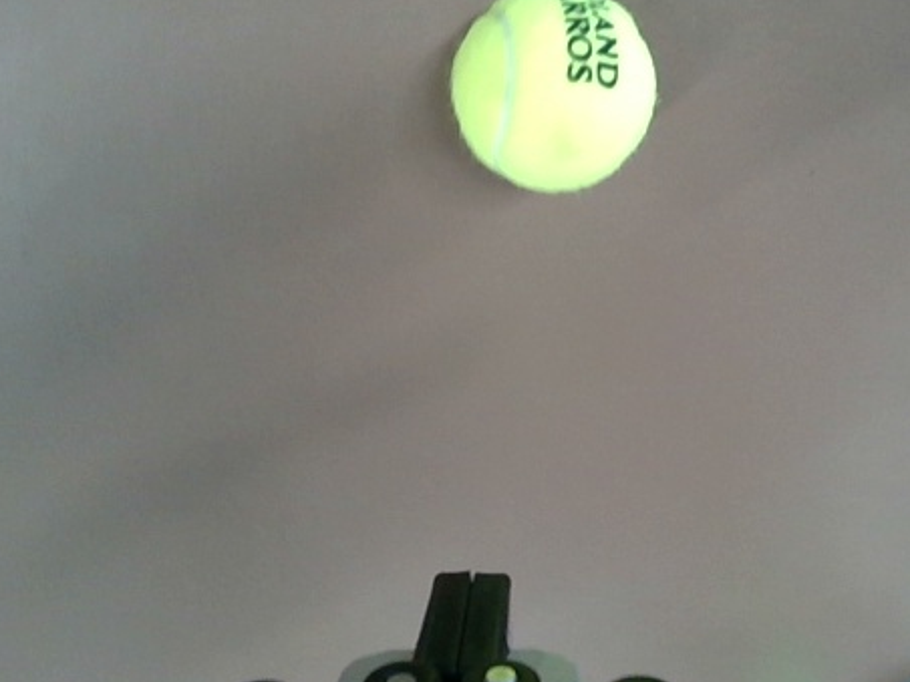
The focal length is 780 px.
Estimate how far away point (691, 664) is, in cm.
48.5
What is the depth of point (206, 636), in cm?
41.3
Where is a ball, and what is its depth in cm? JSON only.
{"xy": [554, 85], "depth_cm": 25.0}
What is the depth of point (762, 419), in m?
0.394
